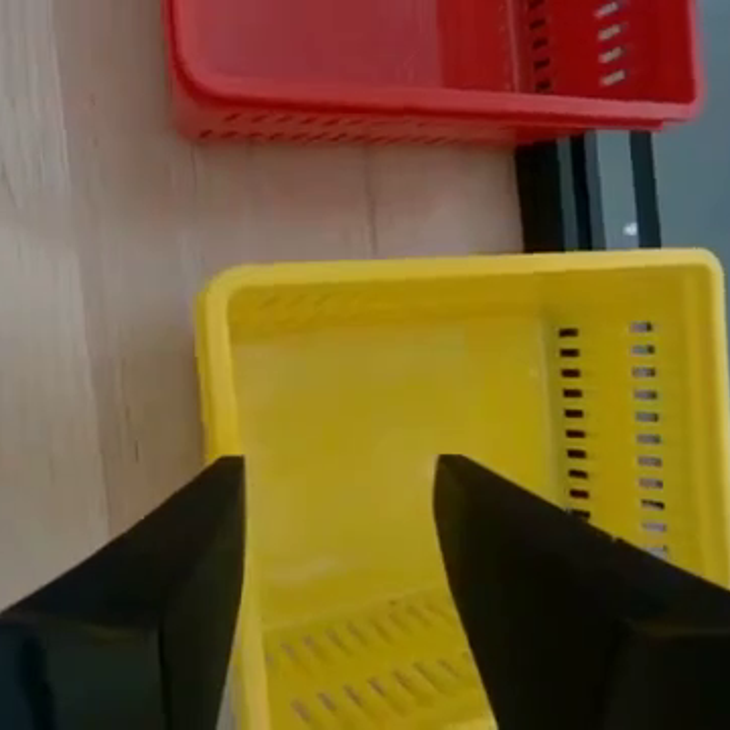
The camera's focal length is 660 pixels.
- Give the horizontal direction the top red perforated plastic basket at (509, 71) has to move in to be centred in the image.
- Left.
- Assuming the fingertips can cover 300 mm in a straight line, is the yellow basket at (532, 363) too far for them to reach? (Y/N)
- N.
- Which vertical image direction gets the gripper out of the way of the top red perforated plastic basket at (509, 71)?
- Down.
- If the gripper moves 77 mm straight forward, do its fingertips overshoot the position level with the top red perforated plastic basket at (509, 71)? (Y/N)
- N.
